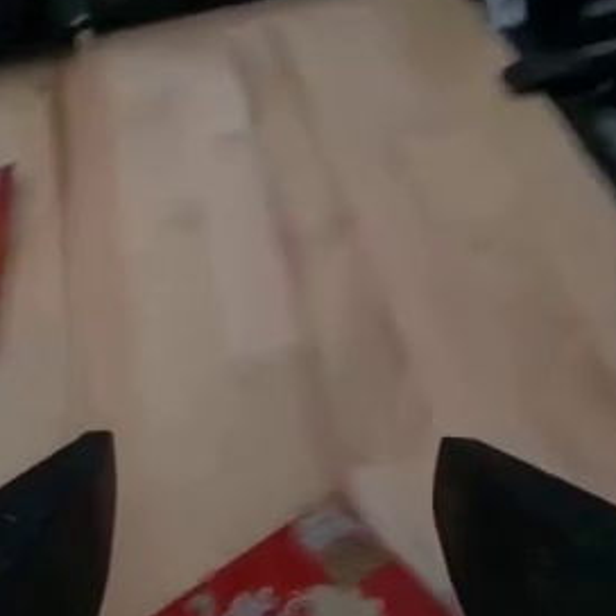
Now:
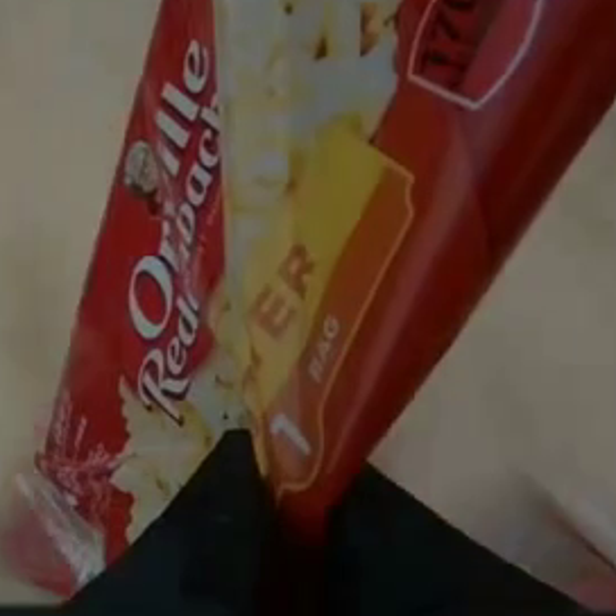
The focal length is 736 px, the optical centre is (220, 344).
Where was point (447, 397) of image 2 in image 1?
out of view
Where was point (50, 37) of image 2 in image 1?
[149, 274]
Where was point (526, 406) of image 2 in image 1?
out of view
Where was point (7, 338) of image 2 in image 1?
hidden
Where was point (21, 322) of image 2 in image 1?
hidden
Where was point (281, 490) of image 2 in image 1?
on the gripper
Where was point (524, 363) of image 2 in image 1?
hidden
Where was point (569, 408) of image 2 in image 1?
out of view
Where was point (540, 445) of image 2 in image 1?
out of view
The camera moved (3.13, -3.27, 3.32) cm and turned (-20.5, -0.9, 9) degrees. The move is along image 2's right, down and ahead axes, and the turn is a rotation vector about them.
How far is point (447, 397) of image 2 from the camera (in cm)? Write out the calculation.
Same point in image 1: out of view, so can't triangulate
Depth by eye ≈ 28.4 cm
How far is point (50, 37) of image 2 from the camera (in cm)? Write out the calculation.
Same point in image 1: (149, 274)
Lens distortion: small
With the camera's turn undone = (149, 274) rotated by (20.5, 0.9, -9) degrees = (121, 1)
Disparity in x = 121 − 50 = 71 px
Pixels from centre = 121 − 220 = -99 px
Depth = (focal length × move right − pixels from centre × move ahead) ÷ disparity = (736 × 3.13 − (-99) × 3.32) ÷ 71 = (2303.68 − (-328.68)) ÷ 71 = 2632.36 ÷ 71 = 37.1 cm
